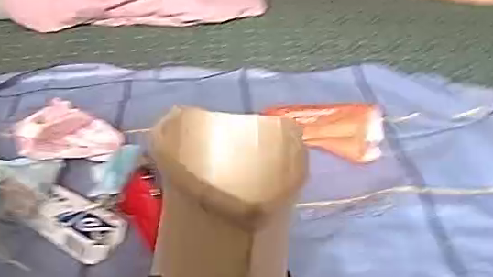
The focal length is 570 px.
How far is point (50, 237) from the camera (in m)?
0.509
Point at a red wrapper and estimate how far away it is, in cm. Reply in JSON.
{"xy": [144, 201], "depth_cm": 49.5}
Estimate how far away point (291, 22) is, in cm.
98.2
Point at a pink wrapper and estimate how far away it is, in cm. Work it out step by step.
Position in the image: (66, 127)
Edges: (67, 158), (68, 100)
Size in pixels = √((68 - 67)² + (158 - 100)²) = 58 px
Physical size ≈ 6.2 cm
Depth = focal length × physical size / size in pixels = 570 × 6.2 / 58 = 60.9 cm
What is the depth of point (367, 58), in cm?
84.1
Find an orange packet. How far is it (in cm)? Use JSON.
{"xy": [327, 125], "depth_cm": 59.2}
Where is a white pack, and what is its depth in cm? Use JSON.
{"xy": [84, 228], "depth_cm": 49.7}
